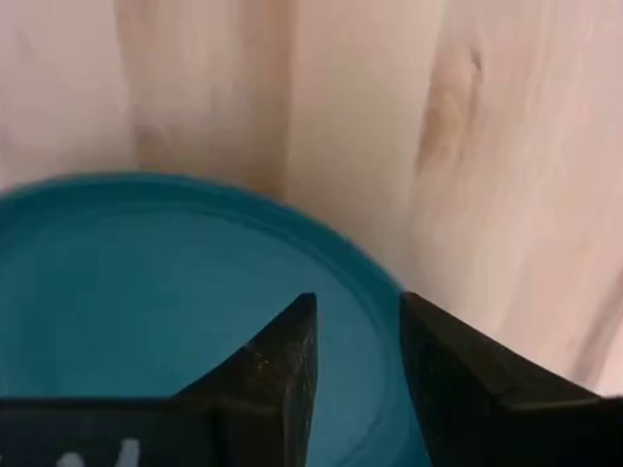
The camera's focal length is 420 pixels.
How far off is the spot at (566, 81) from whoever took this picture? 12.0 cm.
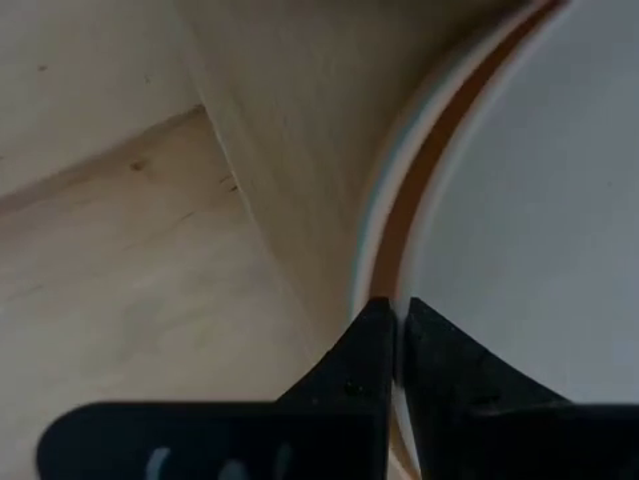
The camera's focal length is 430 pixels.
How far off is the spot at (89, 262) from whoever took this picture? 16.2 cm.
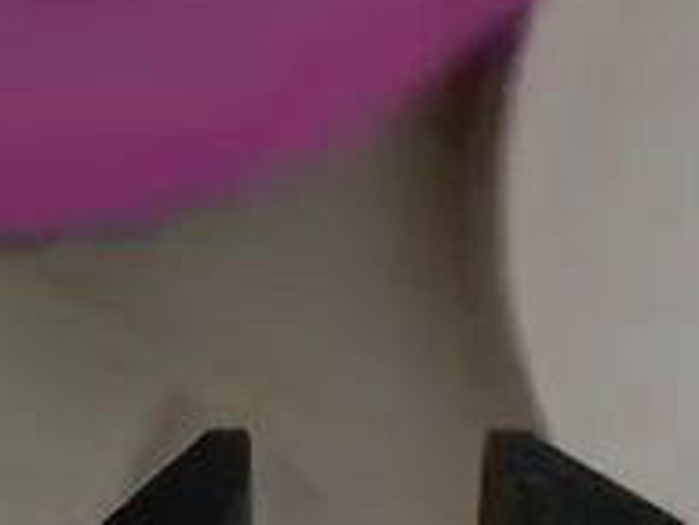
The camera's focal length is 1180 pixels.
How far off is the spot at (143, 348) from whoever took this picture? 23.4 cm.
